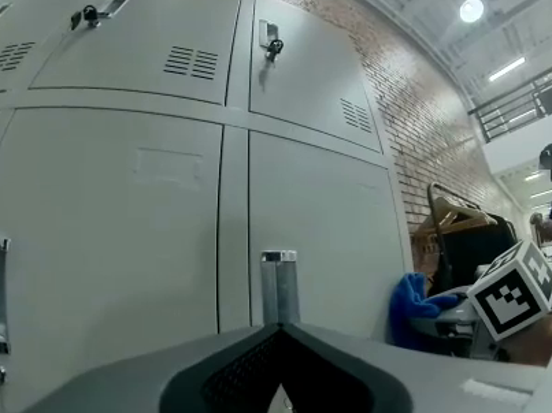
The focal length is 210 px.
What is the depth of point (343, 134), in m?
0.320
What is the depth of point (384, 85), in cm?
173.0
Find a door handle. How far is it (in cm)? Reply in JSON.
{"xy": [280, 286], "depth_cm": 21.2}
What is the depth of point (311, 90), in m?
0.316
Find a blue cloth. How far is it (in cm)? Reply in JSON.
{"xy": [411, 308], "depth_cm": 23.7}
